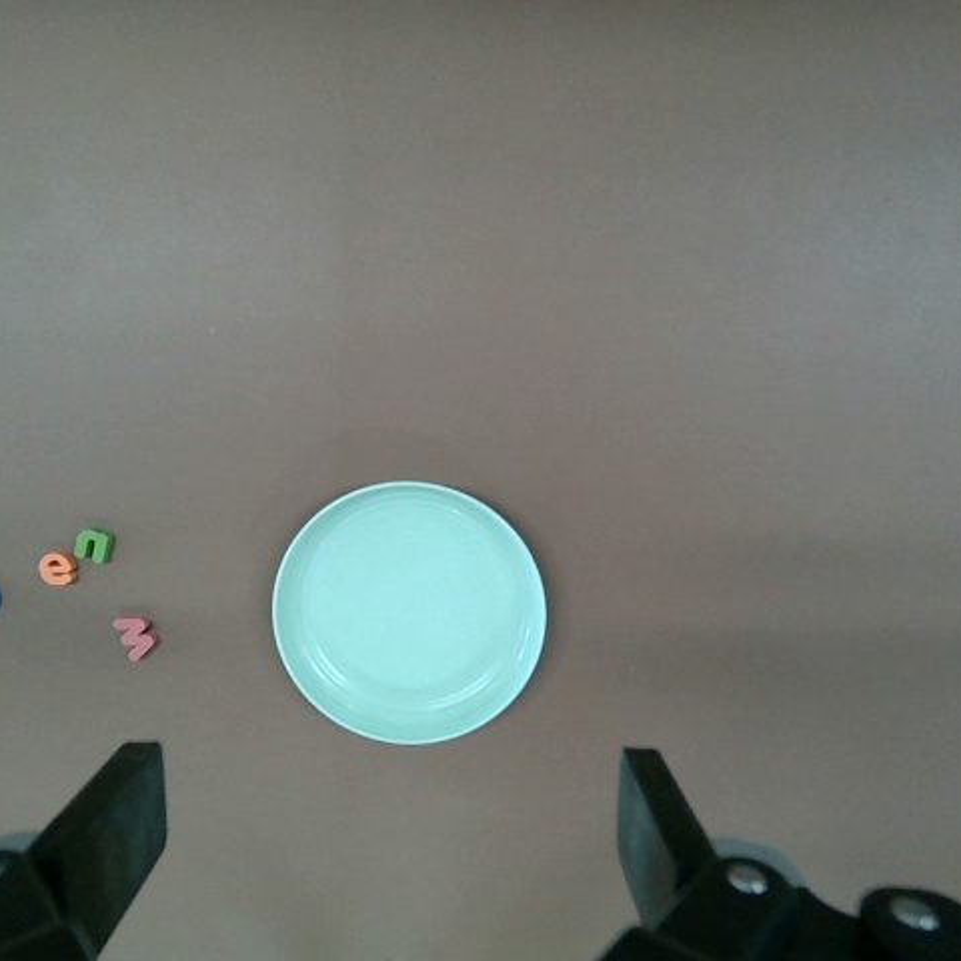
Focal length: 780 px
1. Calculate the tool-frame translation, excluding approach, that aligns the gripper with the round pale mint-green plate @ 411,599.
1.4 centimetres to the left; 7.5 centimetres down
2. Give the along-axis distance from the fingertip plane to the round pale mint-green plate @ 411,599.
41.0 centimetres
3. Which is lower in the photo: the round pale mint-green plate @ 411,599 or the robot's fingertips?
the robot's fingertips
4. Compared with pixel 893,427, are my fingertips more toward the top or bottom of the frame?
bottom
